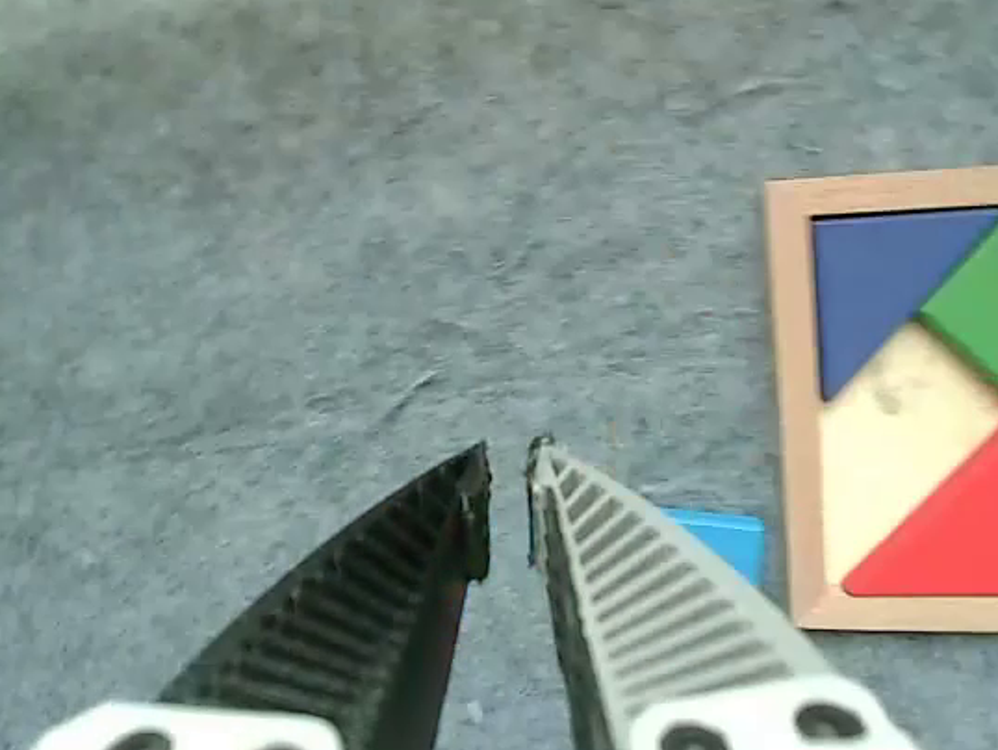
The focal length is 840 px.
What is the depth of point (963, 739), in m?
0.24
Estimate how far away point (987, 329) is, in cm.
21.6
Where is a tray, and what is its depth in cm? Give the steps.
Location: (791, 405)
Opposite edges: (942, 169), (942, 632)
Size in the image = 632 - 169 = 463 px
True size ≈ 12.2 cm
Depth = focal length * true size / size in the image = 840 * 12.2 / 463 = 22.1 cm
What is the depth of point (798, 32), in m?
0.22
